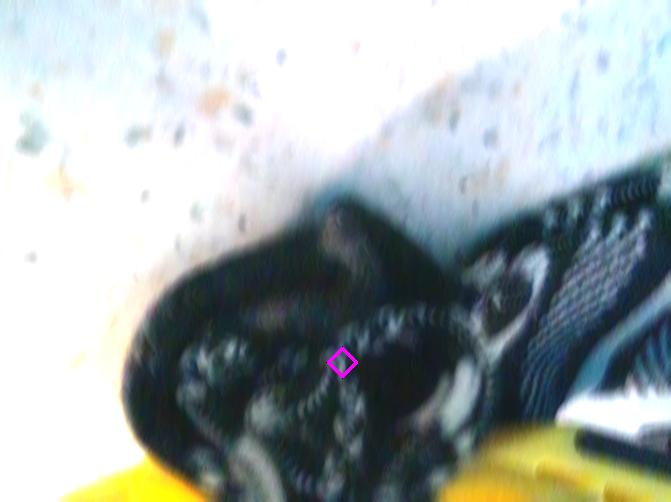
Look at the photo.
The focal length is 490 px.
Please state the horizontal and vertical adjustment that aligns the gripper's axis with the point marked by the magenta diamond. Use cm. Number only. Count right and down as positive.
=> 0.2, -3.3
